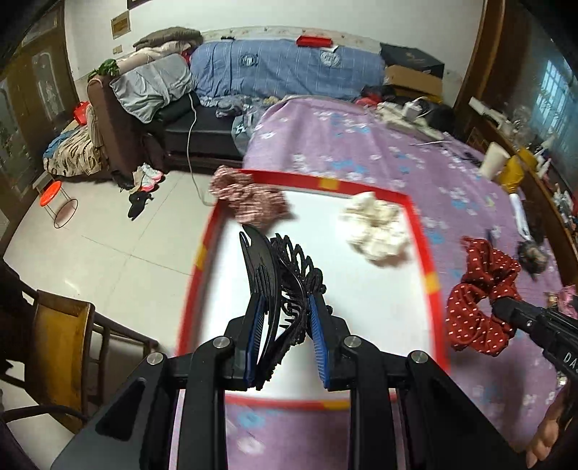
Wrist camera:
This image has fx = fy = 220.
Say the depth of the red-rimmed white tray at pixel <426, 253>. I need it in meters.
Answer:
about 0.240 m
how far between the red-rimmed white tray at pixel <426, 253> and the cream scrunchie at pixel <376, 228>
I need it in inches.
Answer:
about 3.1 in
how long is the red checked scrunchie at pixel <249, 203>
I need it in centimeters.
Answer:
about 9.7 cm
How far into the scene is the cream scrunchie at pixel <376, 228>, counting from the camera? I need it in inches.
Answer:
about 9.5 in
